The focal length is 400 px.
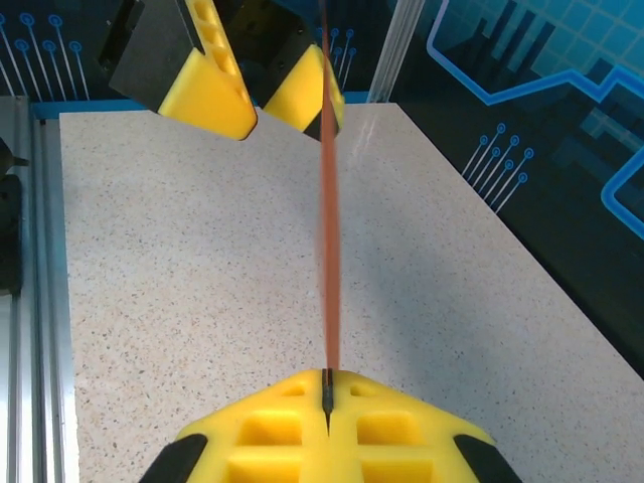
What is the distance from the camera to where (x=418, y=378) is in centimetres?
48.9

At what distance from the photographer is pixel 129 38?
18.2 centimetres

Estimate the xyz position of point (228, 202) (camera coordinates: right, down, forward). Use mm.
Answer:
(-148, -67, 615)

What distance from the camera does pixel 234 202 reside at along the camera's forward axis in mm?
619

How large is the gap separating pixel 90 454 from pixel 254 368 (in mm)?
173

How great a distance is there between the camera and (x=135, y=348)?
1.436 ft

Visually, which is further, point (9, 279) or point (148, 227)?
point (148, 227)

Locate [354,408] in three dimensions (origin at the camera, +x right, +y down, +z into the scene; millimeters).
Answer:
(6, 30, 72)

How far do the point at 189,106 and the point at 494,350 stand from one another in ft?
1.693

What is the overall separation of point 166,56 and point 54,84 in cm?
68.0

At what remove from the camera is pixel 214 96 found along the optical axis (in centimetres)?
17.2

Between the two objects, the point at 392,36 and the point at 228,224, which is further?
the point at 392,36

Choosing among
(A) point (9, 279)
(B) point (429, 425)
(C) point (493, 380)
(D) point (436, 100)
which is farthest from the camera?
(D) point (436, 100)

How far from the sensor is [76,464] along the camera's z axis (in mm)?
358

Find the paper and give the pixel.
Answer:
(328, 231)

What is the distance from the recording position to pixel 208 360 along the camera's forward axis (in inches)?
17.58

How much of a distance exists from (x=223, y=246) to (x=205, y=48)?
1.348 ft

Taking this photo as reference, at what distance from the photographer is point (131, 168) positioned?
61.9 cm
